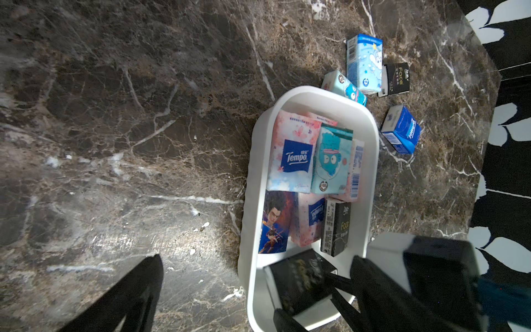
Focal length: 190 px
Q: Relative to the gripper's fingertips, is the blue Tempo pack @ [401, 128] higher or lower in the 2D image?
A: higher
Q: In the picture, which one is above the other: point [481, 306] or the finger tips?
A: the finger tips
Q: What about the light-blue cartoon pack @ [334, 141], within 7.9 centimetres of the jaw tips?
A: nope
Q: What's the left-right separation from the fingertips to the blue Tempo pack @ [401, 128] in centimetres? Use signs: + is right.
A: 23.9
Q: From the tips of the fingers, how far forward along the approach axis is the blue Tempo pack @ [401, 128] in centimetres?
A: 24.4
